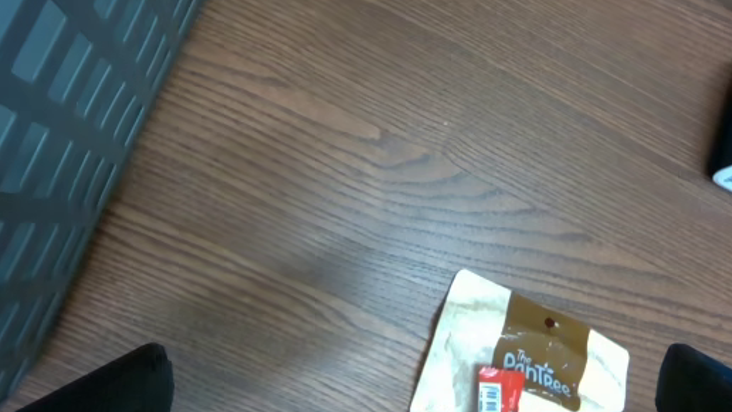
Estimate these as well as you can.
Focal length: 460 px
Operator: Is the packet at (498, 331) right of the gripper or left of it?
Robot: Pretty sure it's right.
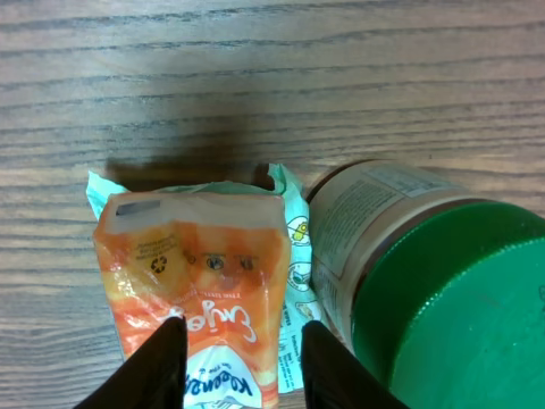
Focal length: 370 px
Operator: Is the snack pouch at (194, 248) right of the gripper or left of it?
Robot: Pretty sure it's left.
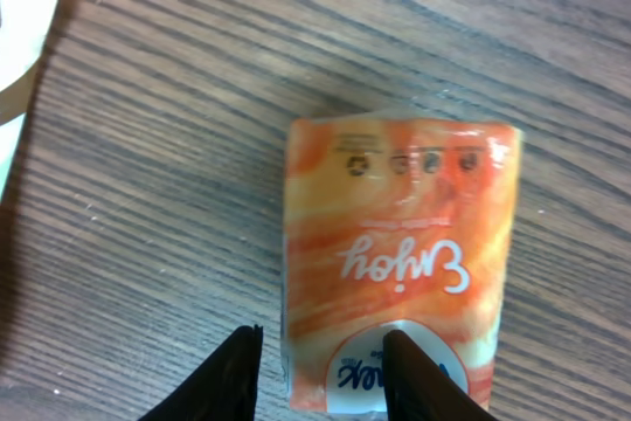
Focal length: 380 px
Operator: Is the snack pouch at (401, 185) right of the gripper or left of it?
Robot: Pretty sure it's right.
